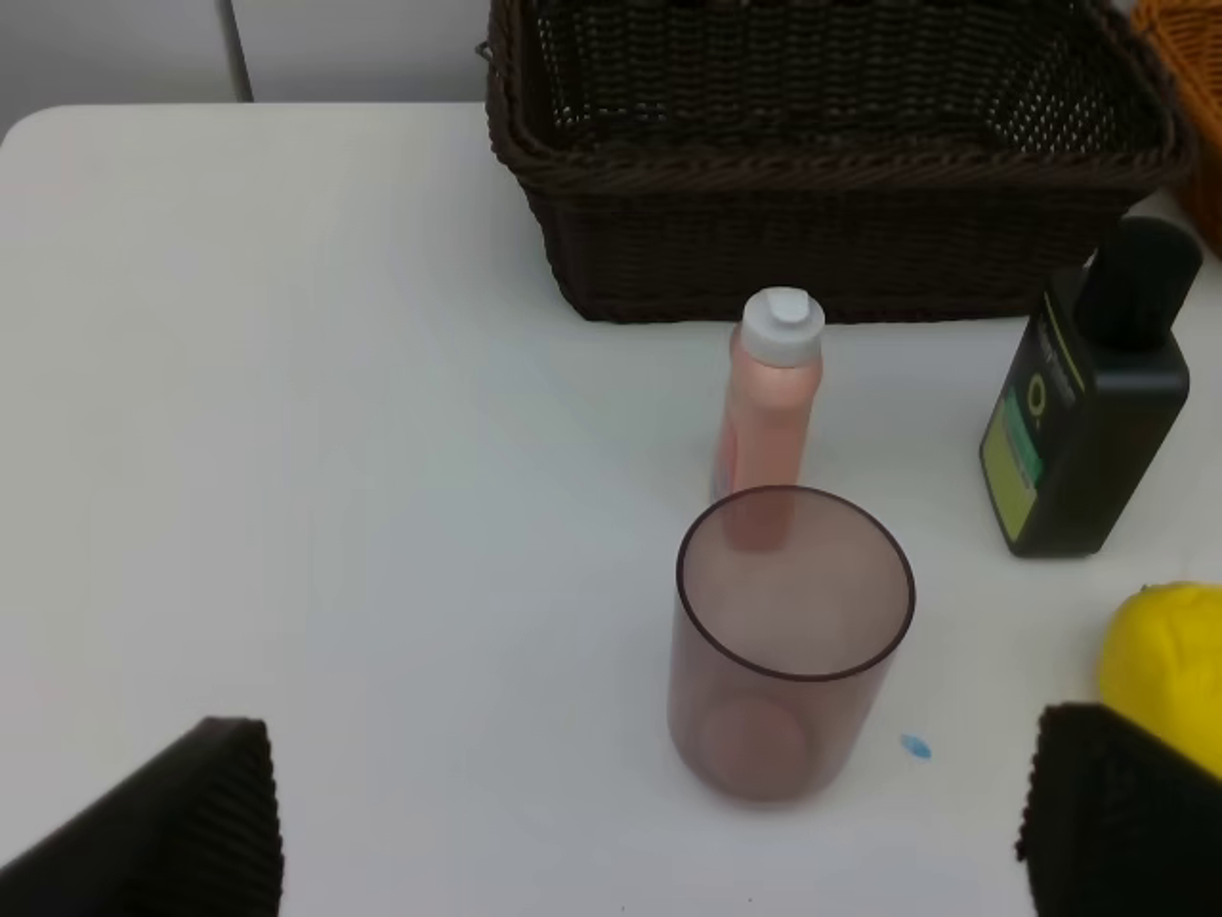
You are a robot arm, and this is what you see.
(1) From the camera's perspective, is 'to the right of the lemon' a wrong description of where the pink bottle at column 778, row 339 is?
a. yes
b. no
Solution: a. yes
(2) If a vertical line swept across the image from left to right, which would it hit last: the cup or the lemon?
a. the lemon
b. the cup
Solution: a. the lemon
(3) If a banner gradually covered the image from the top down, which of the lemon or the dark green bottle at column 1093, row 400 would be hidden first?
a. the lemon
b. the dark green bottle
Solution: b. the dark green bottle
(4) Packing a shelf left to right in the order shown in the photo, does the cup go in before or after the dark green bottle at column 1093, row 400?
a. after
b. before
Solution: b. before
(5) If the picture loses rows of pixels from its top, does the dark green bottle at column 1093, row 400 outlast the lemon?
a. no
b. yes
Solution: a. no
(6) A tool is carried from the pink bottle at column 778, row 339 straight over to the dark green bottle at column 1093, row 400. Does it head left or right in the picture?
a. right
b. left
Solution: a. right
